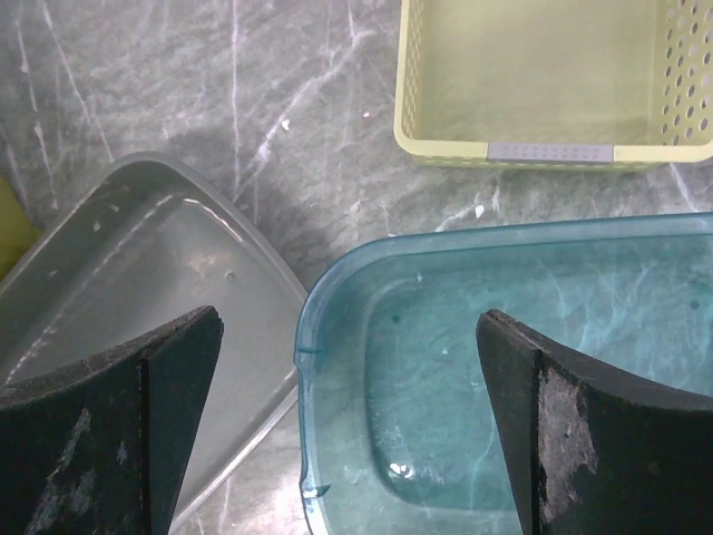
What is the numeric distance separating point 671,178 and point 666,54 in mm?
99

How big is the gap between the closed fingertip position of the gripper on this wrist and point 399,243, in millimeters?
150

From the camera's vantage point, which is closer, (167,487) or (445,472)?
(167,487)

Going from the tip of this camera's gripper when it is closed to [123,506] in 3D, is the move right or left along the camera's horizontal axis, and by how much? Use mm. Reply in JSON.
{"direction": "left", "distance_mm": 46}

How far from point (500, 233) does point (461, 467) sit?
0.205m

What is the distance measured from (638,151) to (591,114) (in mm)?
100

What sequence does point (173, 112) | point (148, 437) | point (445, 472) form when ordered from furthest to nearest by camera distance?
point (173, 112) → point (445, 472) → point (148, 437)

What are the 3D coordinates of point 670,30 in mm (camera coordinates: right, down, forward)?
(241, -185, 343)

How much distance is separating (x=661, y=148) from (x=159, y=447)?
12.44 inches

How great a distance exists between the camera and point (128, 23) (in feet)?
1.464

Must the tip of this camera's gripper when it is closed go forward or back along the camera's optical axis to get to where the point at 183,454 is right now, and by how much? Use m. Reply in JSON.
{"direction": "back", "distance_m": 0.032}

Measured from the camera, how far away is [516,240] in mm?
284

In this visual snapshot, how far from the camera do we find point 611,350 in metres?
0.349

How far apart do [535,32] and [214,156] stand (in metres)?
0.310

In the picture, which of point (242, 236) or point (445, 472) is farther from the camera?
point (242, 236)

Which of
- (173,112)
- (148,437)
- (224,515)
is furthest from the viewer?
(173,112)

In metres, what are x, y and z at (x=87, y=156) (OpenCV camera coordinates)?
(-0.285, -0.111, 0.445)

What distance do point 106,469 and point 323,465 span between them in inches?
9.77

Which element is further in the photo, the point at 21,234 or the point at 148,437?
the point at 21,234

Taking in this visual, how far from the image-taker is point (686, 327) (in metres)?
0.341

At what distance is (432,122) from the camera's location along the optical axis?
38.6 centimetres

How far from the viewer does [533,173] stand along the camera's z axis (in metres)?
0.368

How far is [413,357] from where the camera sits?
37.6cm

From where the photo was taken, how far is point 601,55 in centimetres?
36.4

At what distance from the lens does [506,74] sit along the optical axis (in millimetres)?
375

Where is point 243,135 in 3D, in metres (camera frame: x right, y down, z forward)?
(-0.116, -0.123, 0.416)

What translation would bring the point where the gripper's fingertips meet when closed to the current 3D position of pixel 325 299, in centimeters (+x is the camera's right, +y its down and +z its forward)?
(-2.4, 0.7, 15.6)
